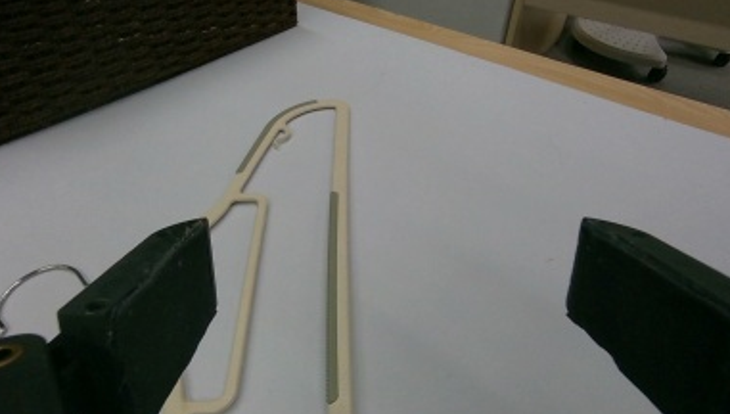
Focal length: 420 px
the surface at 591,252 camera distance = 9.0 cm.
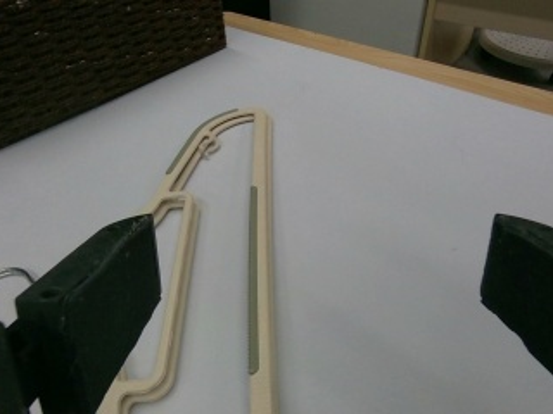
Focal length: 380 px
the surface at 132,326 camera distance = 8.3 cm.
